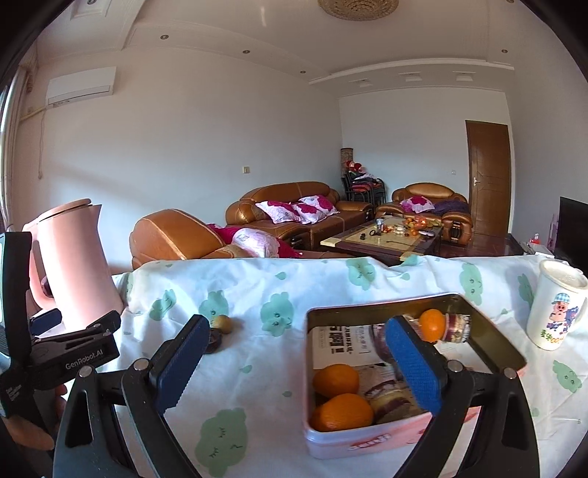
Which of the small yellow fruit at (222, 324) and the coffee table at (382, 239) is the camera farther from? It's the coffee table.
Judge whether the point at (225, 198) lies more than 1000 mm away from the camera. Yes
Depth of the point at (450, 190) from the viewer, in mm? Roughly 3067 mm.
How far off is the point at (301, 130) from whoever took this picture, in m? Close to 3.407 m.
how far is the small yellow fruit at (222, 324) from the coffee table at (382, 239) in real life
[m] Straight line: 1.639 m.
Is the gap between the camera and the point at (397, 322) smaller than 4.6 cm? No
